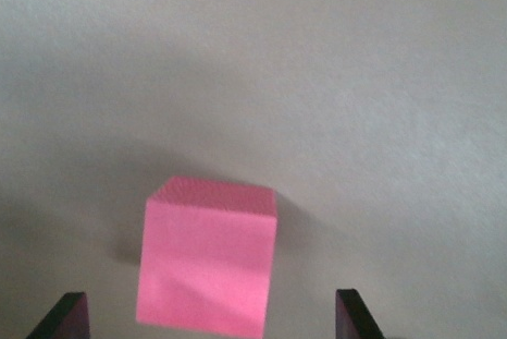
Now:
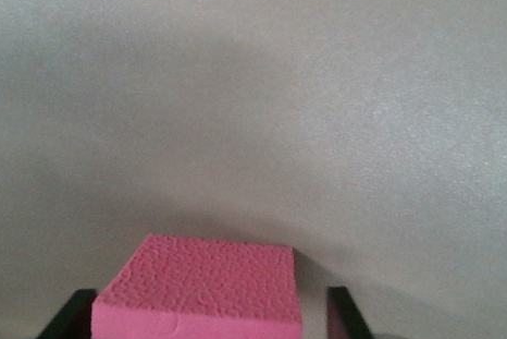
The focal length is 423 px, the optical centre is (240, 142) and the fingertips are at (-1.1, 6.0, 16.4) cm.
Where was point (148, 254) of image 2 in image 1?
[176, 184]
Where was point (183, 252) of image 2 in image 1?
[199, 185]
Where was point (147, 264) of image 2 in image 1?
[176, 188]
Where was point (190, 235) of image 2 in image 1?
[202, 177]
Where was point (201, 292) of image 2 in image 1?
[214, 202]
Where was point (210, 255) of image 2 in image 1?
[218, 188]
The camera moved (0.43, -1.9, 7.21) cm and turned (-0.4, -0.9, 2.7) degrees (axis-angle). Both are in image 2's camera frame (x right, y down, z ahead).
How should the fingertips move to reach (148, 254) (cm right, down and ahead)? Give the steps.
Same point in image 1: (176, 184)
Lens distortion: small
Without the rotation = (176, 184) rotated by (0.4, 0.9, -2.7) degrees = (185, 184)
Shift in y = 184 − 254 = -70 px
Pixels from centre = 184 − 142 = 42 px
Depth = (focal length × move down − pixels from centre × move ahead) ÷ shift = (423 × (-1.9) − 42 × 7.21) ÷ (-70) = (-803.7 − 302.82) ÷ (-70) = -1106.52 ÷ (-70) = 15.8 cm
Right of the camera = (x − centre x) × depth ÷ focal length = (148 − 240) × 15.8 ÷ 423 = -3.4 cm
Down from the camera = (y − centre y) × depth ÷ focal length = (254 − 142) × 15.8 ÷ 423 = 4.2 cm
From the fingertips = (right, down, depth) − fingertips = (-3.4, 4.2, 15.8) − (-1.1, 6.0, 16.4) = (-2.3, -1.8, -0.6) cm
Would closing now pinch that exact spot? no
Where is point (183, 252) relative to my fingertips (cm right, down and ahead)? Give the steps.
Same point in image 1: (199, 185)
Lens distortion: small
Without the rotation = (199, 185) rotated by (0.4, 0.9, -2.7) degrees = (208, 184)
Shift in y = 184 − 252 = -68 px
Pixels from centre = 184 − 142 = 42 px
Depth = (focal length × move down − pixels from centre × move ahead) ÷ shift = (423 × (-1.9) − 42 × 7.21) ÷ (-68) = (-803.7 − 302.82) ÷ (-68) = -1106.52 ÷ (-68) = 16.3 cm
Right of the camera = (x − centre x) × depth ÷ focal length = (183 − 240) × 16.3 ÷ 423 = -2.2 cm
Down from the camera = (y − centre y) × depth ÷ focal length = (252 − 142) × 16.3 ÷ 423 = 4.2 cm
From the fingertips = (right, down, depth) − fingertips = (-2.2, 4.2, 16.3) − (-1.1, 6.0, 16.4) = (-1.1, -1.8, -0.1) cm
Would closing now pinch that exact spot? maybe
